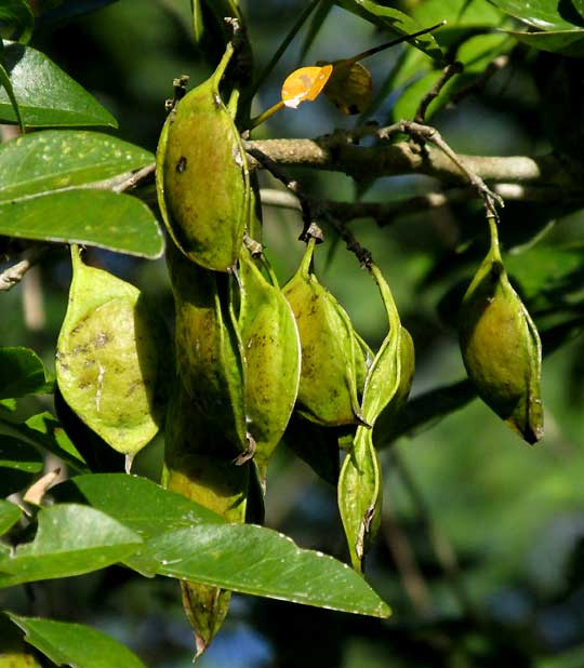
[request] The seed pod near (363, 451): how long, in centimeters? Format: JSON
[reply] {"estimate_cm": 7.7}
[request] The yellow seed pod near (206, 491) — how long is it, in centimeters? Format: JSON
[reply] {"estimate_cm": 6.9}
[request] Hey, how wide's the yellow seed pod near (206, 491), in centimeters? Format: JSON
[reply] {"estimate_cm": 2.0}
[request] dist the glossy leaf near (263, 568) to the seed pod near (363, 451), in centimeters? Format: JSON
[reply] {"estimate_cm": 4.3}
